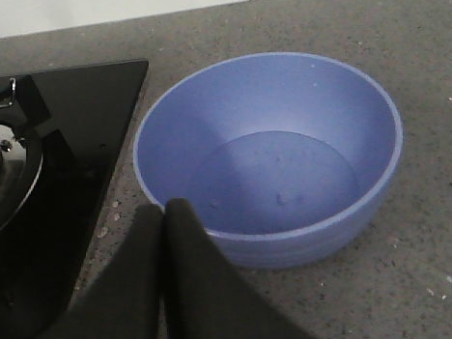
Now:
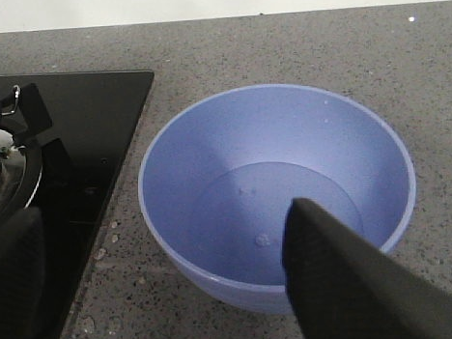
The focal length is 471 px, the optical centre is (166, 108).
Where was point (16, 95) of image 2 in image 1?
[13, 87]
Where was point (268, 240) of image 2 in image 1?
[265, 205]
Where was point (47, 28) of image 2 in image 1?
[43, 30]
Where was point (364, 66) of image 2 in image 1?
[353, 37]
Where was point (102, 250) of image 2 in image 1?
[105, 229]
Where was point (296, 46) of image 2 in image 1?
[286, 25]
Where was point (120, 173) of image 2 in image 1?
[119, 156]
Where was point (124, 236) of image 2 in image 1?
[125, 214]
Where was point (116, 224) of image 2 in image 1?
[117, 203]
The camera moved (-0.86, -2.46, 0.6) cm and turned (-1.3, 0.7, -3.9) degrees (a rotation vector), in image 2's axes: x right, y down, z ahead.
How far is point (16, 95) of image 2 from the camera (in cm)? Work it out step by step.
In image 1: (13, 87)
Lens distortion: small
Corrected for the turn = (13, 87) rotated by (1.3, -0.7, 3.9) degrees = (9, 66)
Disparity in y = 66 - 95 = -29 px
Pixels from centre = 66 - 108 = -42 px
Depth = (focal length × move down - pixels from centre × move ahead) / disparity = (471 × (-2.46) - (-42) × 0.6) / (-29) = (-1158.66 - (-25.2)) / (-29) = -1133.46 / (-29) = 39.1 cm
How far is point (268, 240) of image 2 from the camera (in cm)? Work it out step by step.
In image 1: (265, 205)
Lens distortion: small
Corrected for the turn = (265, 205) rotated by (1.3, -0.7, 3.9) degrees = (252, 200)
Disparity in y = 200 - 240 = -40 px
Pixels from centre = 200 - 108 = 92 px
Depth = (focal length × move down - pixels from centre × move ahead) / disparity = (471 × (-2.46) - 92 × 0.6) / (-40) = (-1158.66 - 55.2) / (-40) = -1213.86 / (-40) = 30.3 cm
